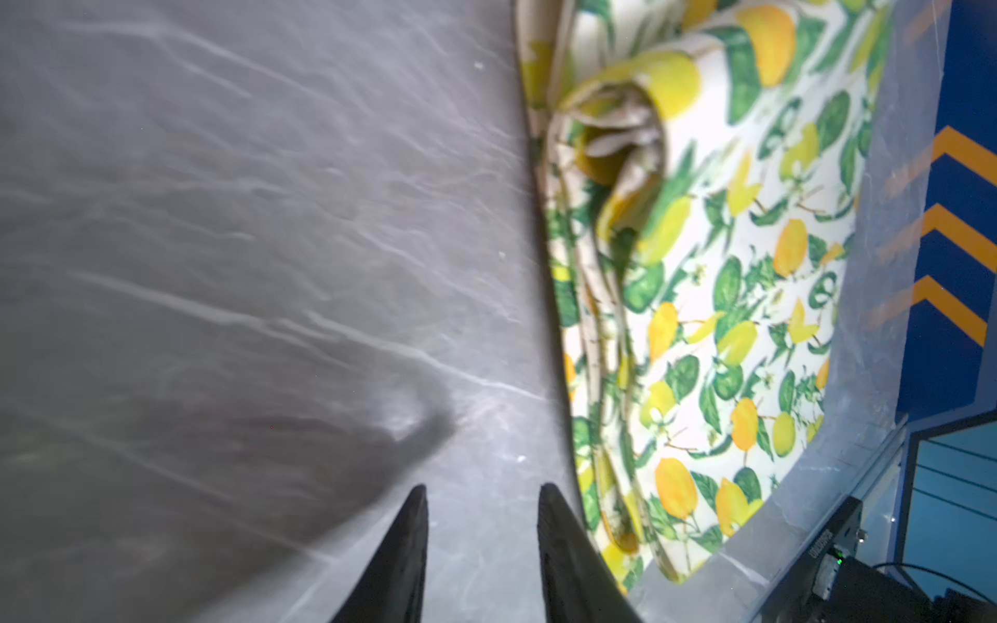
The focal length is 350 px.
if the hand moves 0.06 metres straight ahead, does it still fall short of the lemon cloth at 701,109

no

Estimate the vertical offset, in the end effector's frame, from the end-effector axis to the lemon cloth at 701,109. Report lengths in metres. Tell me briefly.

Jog 0.090 metres up.

Which side would I find the lemon cloth at 701,109 on relative to my fingers, left or right? Tell me briefly.

Right for the lemon cloth at 701,109.

